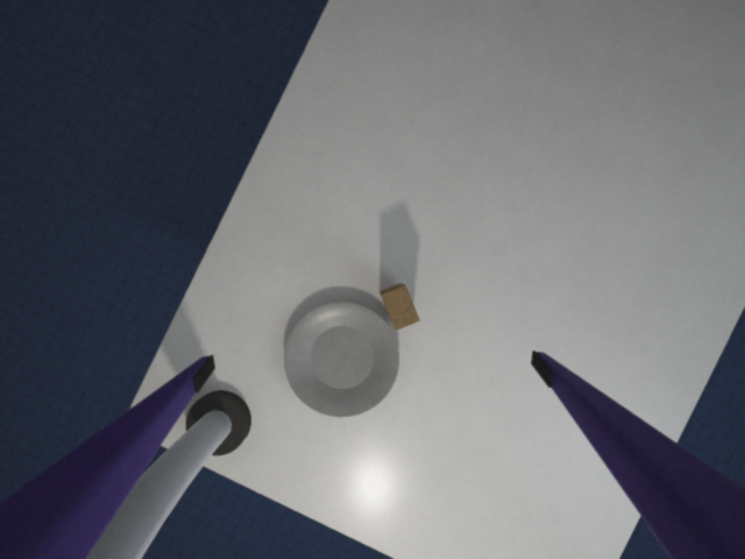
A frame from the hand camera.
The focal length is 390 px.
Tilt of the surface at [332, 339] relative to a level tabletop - 0 degrees
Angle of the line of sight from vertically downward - 1 degree
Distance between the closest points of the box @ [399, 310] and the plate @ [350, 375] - 0.6 cm
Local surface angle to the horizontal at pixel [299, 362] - 26 degrees
